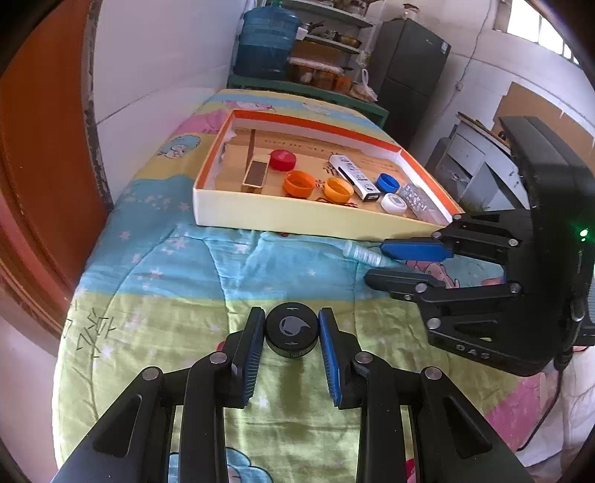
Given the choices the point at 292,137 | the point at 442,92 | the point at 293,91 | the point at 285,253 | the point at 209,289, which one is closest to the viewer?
the point at 209,289

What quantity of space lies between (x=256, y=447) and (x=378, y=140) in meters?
0.426

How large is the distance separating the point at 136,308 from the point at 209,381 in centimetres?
8.0

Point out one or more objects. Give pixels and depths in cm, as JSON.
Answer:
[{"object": "shallow orange-rimmed cardboard tray", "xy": [298, 223], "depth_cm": 17.5}, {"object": "black round cap", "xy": [292, 331], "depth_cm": 11.4}, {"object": "cartoon-print quilt", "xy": [186, 297], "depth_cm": 12.6}]

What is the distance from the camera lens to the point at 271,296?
0.141 metres

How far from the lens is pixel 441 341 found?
0.096 metres

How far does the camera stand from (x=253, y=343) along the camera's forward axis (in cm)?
9.2

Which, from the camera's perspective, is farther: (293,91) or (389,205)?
(293,91)

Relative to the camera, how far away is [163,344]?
0.104m

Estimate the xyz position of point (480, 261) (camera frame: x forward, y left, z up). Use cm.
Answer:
(24.1, -26.2, -1.0)

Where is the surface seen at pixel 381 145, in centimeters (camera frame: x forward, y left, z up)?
(35.0, -15.6, 19.2)

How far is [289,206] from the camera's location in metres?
0.159

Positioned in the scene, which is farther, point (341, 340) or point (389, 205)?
point (389, 205)

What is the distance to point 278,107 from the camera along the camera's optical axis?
471 millimetres

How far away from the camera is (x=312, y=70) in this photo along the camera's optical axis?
33.28 inches

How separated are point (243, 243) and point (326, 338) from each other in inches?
3.81

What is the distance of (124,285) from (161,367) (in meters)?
0.060

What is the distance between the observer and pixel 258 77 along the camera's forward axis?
80.7 cm
